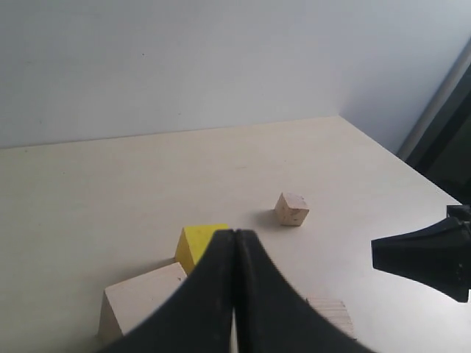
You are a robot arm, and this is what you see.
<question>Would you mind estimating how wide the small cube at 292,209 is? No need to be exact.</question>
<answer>6cm.</answer>
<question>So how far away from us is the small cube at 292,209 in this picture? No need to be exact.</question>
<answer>59cm.</answer>
